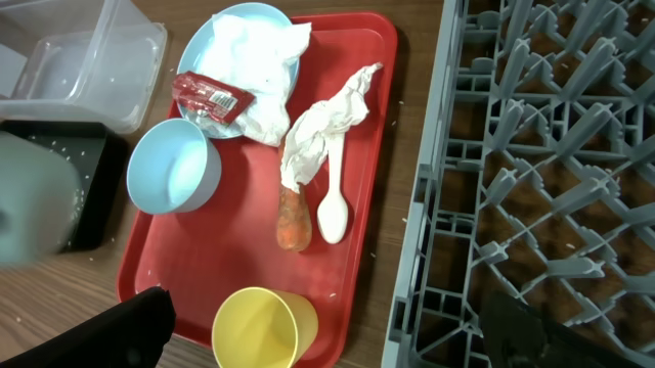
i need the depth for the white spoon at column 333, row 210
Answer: 0.35 metres
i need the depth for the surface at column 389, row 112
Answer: 0.37 metres
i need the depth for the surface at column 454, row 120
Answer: 0.34 metres
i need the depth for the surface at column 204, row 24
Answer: 0.47 metres
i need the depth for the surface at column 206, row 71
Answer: 0.44 metres
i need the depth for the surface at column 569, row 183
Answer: 0.30 metres
